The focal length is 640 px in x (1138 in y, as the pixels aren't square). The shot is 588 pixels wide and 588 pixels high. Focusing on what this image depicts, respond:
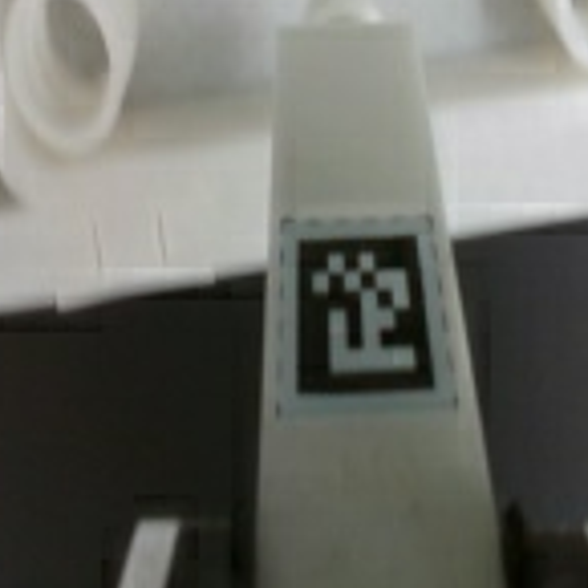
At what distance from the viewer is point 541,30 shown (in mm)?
214

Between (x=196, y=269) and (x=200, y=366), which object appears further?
(x=200, y=366)

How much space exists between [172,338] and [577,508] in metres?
0.183

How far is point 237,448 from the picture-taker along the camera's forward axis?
26.9cm

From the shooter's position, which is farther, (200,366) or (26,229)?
(200,366)

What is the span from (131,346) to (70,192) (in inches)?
2.27

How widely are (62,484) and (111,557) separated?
1.12 inches

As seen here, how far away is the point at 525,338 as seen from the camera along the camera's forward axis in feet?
0.841

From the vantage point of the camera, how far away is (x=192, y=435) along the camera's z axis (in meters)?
0.266

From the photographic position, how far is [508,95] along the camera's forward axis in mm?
198

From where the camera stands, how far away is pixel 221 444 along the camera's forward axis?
26.8 cm

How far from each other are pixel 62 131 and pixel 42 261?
28mm

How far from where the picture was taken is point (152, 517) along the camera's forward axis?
0.278 metres

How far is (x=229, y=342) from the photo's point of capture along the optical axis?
0.830 ft

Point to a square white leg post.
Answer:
(362, 229)

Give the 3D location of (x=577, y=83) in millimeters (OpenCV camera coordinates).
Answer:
(90, -38, 197)

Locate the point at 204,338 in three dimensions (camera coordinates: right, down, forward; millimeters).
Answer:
(-34, 10, 252)

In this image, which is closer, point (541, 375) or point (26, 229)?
point (26, 229)
